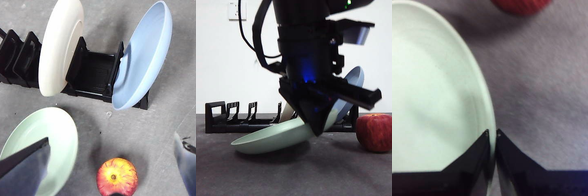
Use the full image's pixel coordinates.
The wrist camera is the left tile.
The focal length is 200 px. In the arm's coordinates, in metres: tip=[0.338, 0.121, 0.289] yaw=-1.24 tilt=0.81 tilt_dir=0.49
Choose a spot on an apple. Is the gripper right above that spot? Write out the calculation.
Apple: pixel (117, 177)
Going straight down, the gripper lands at: (133, 173)
Gap right in the image ≈ -0.027 m
Gap up in the image ≈ -0.007 m
Image right, in the arm's axes = (cos(yaw), sin(yaw)) = (cos(-1.24), sin(-1.24)) = (0.325, -0.946)
Image up, in the arm's axes = (-sin(yaw), cos(yaw)) = (0.946, 0.325)
Move = gap right · image right + gap up · image up = -0.027 · (0.325, -0.946) + (-0.007) · (0.946, 0.325) = (-0.015, 0.023) m
New position = tip + move = (0.338, 0.121) + (-0.015, 0.023) = (0.323, 0.144) m
Distance to move = √((-0.015)² + 0.023²) = 0.027 m
Lined up (within 0.02 m)? 0.027 ≥ 0.02, so no
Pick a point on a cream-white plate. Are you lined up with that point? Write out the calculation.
Cream-white plate: pixel (59, 46)
Going straight down, the gripper lands at: (133, 173)
Gap right in the image ≈ -0.098 m
Gap up in the image ≈ 0.173 m
Image right, in the arm's axes = (cos(yaw), sin(yaw)) = (cos(-1.24), sin(-1.24)) = (0.325, -0.946)
Image up, in the arm's axes = (-sin(yaw), cos(yaw)) = (0.946, 0.325)
Move = gap right · image right + gap up · image up = -0.098 · (0.325, -0.946) + 0.173 · (0.946, 0.325) = (0.132, 0.149) m
New position = tip + move = (0.338, 0.121) + (0.132, 0.149) = (0.470, 0.270) m
Distance to move = √(0.132² + 0.149²) = 0.199 m
Lined up (within 0.02 m)? 0.199 ≥ 0.02, so no
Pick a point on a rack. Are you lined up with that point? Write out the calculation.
Rack: pixel (94, 76)
Going straight down, the gripper lands at: (133, 173)
Gap right in the image ≈ -0.085 m
Gap up in the image ≈ 0.220 m
Image right, in the arm's axes = (cos(yaw), sin(yaw)) = (cos(-1.24), sin(-1.24)) = (0.325, -0.946)
Image up, in the arm's axes = (-sin(yaw), cos(yaw)) = (0.946, 0.325)
Move = gap right · image right + gap up · image up = -0.085 · (0.325, -0.946) + 0.220 · (0.946, 0.325) = (0.180, 0.152) m
New position = tip + move = (0.338, 0.121) + (0.180, 0.152) = (0.518, 0.273) m
Distance to move = √(0.180² + 0.152²) = 0.236 m
Lined up (within 0.02 m)? 0.236 ≥ 0.02, so no
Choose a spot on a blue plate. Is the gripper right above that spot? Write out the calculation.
Blue plate: pixel (143, 56)
Going straight down, the gripper lands at: (133, 173)
Gap right in the image ≈ 0.027 m
Gap up in the image ≈ 0.208 m
Image right, in the arm's axes = (cos(yaw), sin(yaw)) = (cos(-1.24), sin(-1.24)) = (0.325, -0.946)
Image up, in the arm's axes = (-sin(yaw), cos(yaw)) = (0.946, 0.325)
Move = gap right · image right + gap up · image up = 0.027 · (0.325, -0.946) + 0.208 · (0.946, 0.325) = (0.206, 0.042) m
New position = tip + move = (0.338, 0.121) + (0.206, 0.042) = (0.544, 0.163) m
Distance to move = √(0.206² + 0.042²) = 0.210 m
Lined up (within 0.02 m)? 0.210 ≥ 0.02, so no
